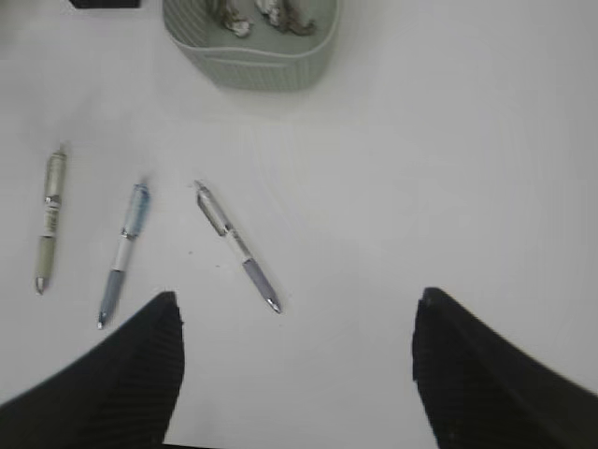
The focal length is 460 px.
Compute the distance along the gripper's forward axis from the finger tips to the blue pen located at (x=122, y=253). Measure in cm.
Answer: 28.4 cm
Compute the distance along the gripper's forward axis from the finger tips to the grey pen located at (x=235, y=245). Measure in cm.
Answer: 28.0 cm
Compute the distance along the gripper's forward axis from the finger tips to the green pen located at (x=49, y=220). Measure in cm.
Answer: 30.8 cm
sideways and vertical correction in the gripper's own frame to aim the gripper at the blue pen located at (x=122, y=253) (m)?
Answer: left: 0.160 m, down: 0.147 m
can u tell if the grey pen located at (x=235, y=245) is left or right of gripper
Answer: left
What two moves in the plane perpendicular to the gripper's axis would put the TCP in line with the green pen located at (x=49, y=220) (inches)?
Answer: left: 9.2 in, down: 4.9 in
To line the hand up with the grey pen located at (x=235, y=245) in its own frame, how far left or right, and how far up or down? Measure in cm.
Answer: left: 5.2 cm, down: 13.9 cm
